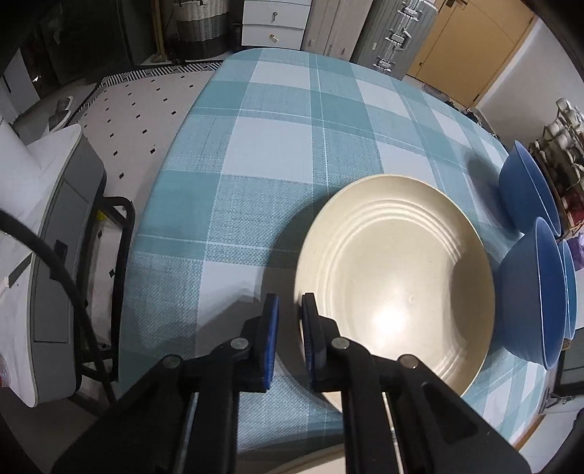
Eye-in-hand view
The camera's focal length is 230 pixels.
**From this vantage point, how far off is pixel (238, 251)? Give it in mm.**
152 millimetres.

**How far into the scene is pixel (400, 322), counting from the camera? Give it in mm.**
150 millimetres.

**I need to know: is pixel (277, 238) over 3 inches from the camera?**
Yes.

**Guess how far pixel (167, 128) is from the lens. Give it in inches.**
28.3 inches.

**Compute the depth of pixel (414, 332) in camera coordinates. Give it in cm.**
14.9 centimetres.

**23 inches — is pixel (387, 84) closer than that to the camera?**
Yes.

